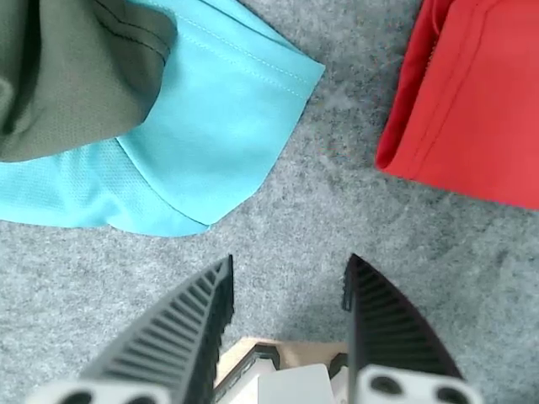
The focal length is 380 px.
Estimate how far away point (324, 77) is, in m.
0.187
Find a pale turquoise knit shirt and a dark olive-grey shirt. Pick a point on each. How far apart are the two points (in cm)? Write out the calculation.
Pale turquoise knit shirt: pixel (202, 143), depth ~ 18.4 cm
Dark olive-grey shirt: pixel (77, 76), depth ~ 14.3 cm
Offset across the image ~ 4.4 cm
Depth offset = 18.4 - 14.3 = 4.1 cm
Distance = sqrt(offset across the image**2 + depth offset**2) = sqrt(4.4**2 + 4.1**2) = 6.0 cm
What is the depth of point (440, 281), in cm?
22.7
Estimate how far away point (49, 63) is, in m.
0.143
